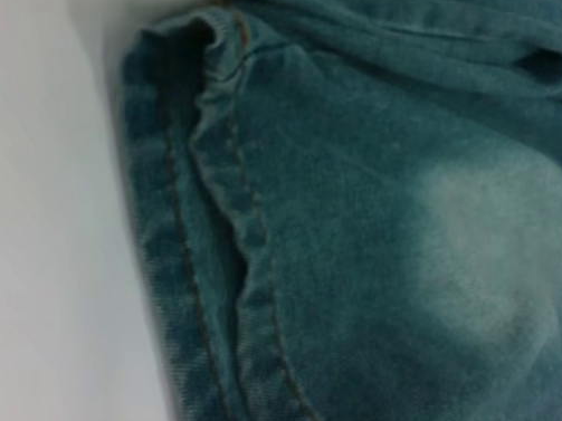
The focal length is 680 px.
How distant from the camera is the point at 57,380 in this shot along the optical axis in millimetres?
155

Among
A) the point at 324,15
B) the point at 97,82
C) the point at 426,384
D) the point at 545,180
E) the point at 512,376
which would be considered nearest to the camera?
the point at 97,82

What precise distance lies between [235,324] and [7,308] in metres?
0.066

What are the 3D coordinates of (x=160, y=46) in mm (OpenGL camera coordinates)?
(-33, 44, -183)

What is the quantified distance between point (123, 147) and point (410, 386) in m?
0.134

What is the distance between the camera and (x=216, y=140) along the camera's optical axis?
0.625 ft

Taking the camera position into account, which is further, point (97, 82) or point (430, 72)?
point (430, 72)

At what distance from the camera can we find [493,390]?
0.274m

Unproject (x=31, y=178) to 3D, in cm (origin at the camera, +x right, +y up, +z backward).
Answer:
(-5.8, 0.7, -15.6)

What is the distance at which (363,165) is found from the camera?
237mm

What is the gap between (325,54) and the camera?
222mm

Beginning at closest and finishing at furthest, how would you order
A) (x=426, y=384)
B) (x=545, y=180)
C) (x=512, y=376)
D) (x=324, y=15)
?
(x=324, y=15) < (x=426, y=384) < (x=512, y=376) < (x=545, y=180)

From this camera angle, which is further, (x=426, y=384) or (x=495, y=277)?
(x=495, y=277)

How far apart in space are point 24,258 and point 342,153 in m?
0.113

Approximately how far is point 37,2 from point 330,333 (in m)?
0.129

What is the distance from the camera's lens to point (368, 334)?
23.2 centimetres

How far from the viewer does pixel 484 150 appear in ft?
0.954

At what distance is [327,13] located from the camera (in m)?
0.219

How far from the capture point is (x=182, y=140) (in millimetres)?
186

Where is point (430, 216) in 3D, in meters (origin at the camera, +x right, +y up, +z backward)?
(0.058, -0.002, -0.265)

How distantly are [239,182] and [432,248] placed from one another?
10.0cm

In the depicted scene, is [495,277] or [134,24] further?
[495,277]

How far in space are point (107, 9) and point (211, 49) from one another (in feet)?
0.094
